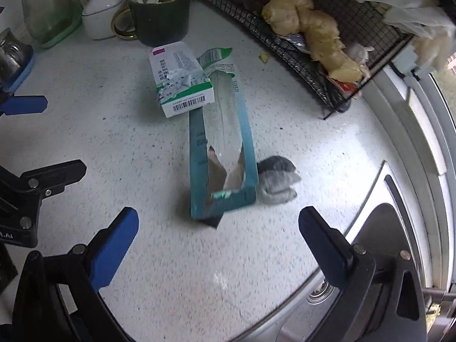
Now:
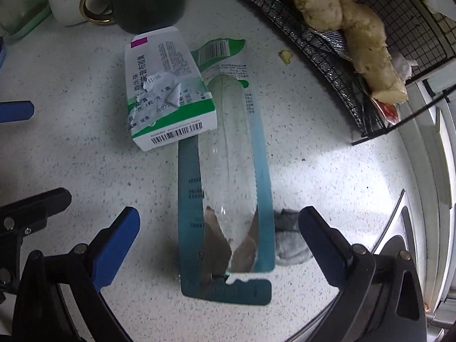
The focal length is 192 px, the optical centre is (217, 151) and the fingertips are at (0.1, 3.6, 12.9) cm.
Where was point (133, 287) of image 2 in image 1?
[150, 231]
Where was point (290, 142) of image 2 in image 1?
[270, 116]
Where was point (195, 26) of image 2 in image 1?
[197, 41]
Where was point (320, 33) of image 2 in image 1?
[285, 37]
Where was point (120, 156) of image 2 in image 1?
[146, 127]
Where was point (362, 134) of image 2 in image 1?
[329, 109]
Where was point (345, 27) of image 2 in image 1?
[303, 30]
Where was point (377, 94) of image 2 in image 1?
[332, 74]
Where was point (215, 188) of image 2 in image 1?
[214, 141]
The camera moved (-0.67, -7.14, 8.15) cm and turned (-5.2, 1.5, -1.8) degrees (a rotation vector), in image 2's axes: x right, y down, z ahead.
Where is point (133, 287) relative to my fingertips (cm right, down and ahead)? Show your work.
Match in image 1: (150, 231)
Lens distortion: too large to triangulate
Depth by eye ≈ 16.6 cm
Right of the camera ≈ -9.9 cm
Down from the camera ≈ 16.1 cm
From the fingertips = (right, down, depth) − fingertips = (-9.9, 16.1, 16.6) − (0.1, 3.6, 12.9) = (-10.0, 12.5, 3.7) cm
If I closed now, would that point be between the fingertips? no
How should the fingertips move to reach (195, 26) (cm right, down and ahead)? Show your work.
Match in image 1: (197, 41)
Lens distortion: too large to triangulate
Depth by eye ≈ 22.0 cm
Right of the camera ≈ -3.0 cm
Down from the camera ≈ -17.0 cm
From the fingertips = (right, down, depth) − fingertips = (-3.0, -17.0, 22.0) − (0.1, 3.6, 12.9) = (-3.1, -20.6, 9.1) cm
If I closed now, would that point be between the fingertips? no
